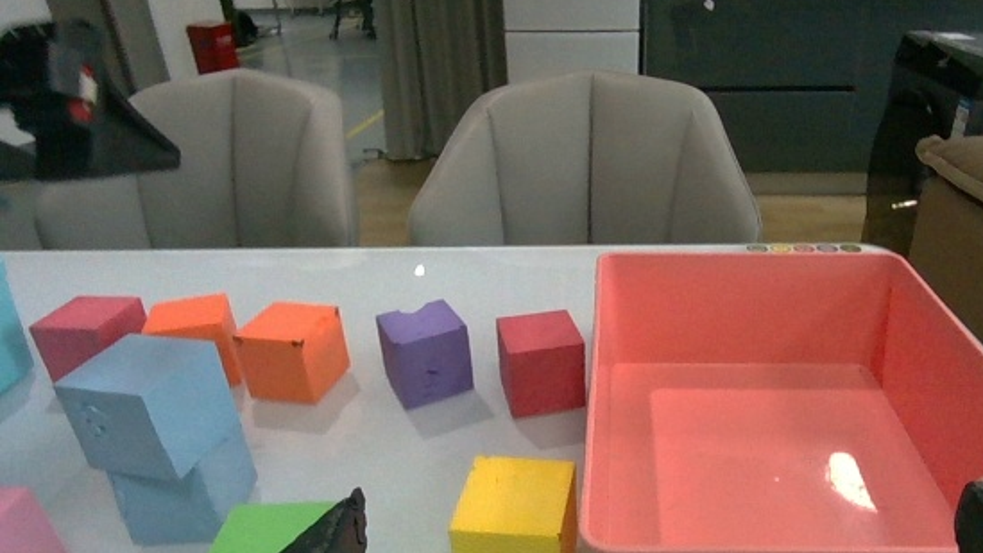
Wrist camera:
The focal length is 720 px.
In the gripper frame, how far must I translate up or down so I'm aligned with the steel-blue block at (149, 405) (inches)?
It's 5.9 inches down in the gripper's frame.
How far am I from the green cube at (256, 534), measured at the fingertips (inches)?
12.9 inches, roughly.
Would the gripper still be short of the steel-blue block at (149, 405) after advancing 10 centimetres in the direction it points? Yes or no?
Yes.
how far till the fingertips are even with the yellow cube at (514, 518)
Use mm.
About 206 millimetres along the axis.
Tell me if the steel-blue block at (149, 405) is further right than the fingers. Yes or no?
No.
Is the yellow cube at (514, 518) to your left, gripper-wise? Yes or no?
Yes.
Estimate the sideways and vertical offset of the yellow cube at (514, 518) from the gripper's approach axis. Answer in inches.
The gripper should go 1.6 inches left and 7.8 inches down.
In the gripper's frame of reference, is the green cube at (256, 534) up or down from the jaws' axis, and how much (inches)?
The up/down offset of the green cube at (256, 534) from the tool axis, in the gripper's frame, is 7.8 inches down.
